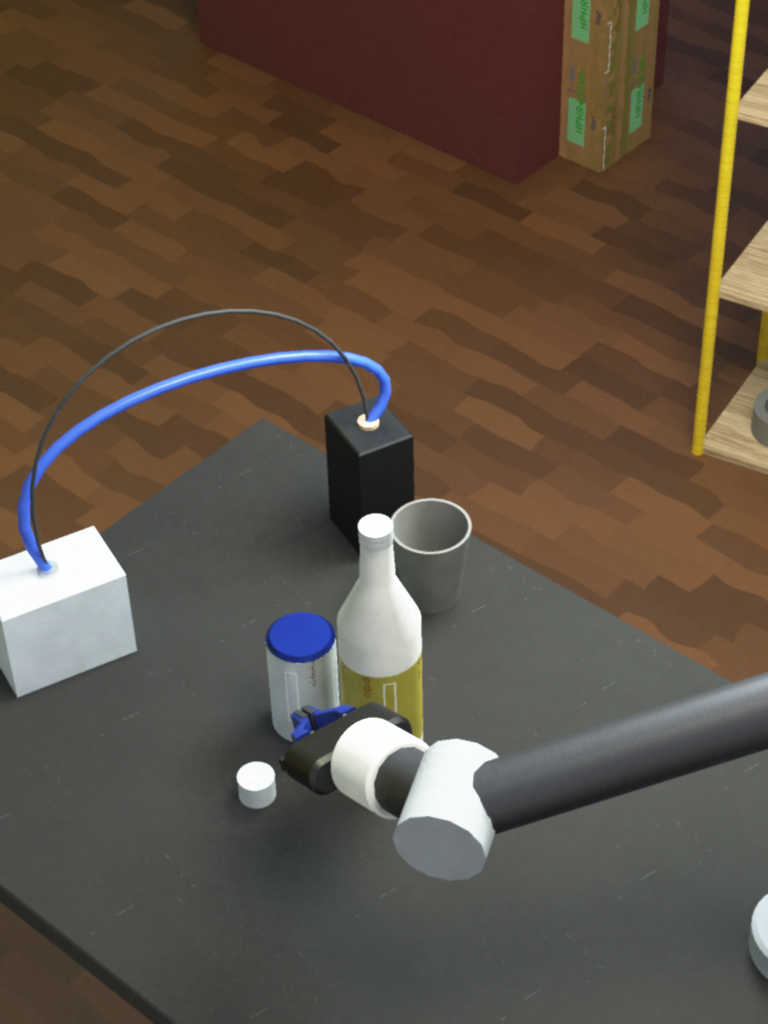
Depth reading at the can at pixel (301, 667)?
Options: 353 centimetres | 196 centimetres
196 centimetres
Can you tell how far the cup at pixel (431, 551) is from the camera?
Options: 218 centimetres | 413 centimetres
218 centimetres
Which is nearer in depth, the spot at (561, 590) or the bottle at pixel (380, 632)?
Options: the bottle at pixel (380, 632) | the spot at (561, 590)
the bottle at pixel (380, 632)
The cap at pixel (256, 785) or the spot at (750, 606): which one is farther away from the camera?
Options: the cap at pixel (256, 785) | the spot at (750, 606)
the spot at (750, 606)
